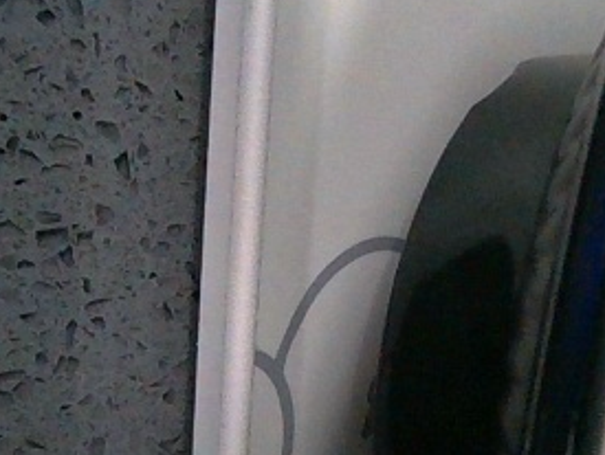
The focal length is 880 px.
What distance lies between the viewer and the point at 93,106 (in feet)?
0.34

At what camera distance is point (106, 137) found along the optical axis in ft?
0.34

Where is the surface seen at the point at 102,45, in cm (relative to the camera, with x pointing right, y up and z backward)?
(-2.2, 2.0, -10.3)

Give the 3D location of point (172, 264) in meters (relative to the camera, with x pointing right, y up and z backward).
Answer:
(-0.016, -0.005, -0.112)

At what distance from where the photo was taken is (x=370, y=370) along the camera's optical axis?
14.0 centimetres

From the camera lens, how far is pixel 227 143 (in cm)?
10.9

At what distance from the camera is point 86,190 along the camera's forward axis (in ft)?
0.34

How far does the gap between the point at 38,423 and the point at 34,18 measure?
0.04m

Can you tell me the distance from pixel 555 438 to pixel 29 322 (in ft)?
0.20

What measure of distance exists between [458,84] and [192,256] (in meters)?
0.06

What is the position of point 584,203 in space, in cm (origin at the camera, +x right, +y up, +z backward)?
(2.1, 0.2, -6.3)

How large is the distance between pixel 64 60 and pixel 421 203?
65 mm

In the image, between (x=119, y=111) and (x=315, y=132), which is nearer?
(x=119, y=111)

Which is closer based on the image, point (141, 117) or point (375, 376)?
point (141, 117)

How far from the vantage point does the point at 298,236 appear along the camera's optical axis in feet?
0.41

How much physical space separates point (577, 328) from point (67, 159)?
6.1 cm

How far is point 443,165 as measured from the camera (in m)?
0.14

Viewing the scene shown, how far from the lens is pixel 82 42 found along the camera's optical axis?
10.1cm

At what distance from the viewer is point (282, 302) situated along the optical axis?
12.5 centimetres

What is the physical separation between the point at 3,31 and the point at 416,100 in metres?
0.07

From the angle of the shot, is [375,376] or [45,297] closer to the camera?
[45,297]
